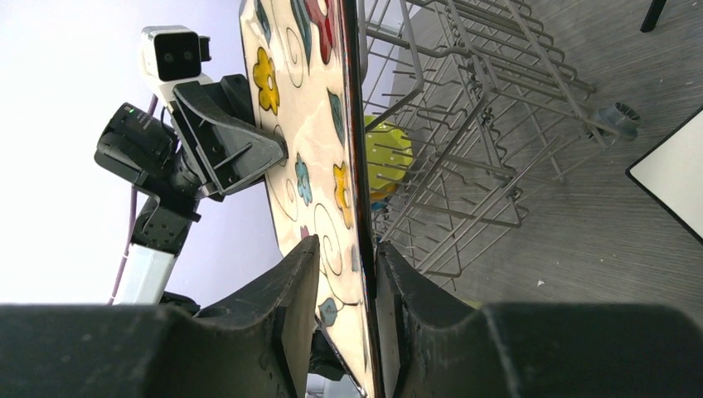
Operator: Side of the rack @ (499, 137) with respect to the end effector: left or right?
[A] left
[B] right
Robot: [B]
Operator: how far is the rack in front of gripper along the direction its pointing
[A] 28 cm
[B] 57 cm
Robot: [A]
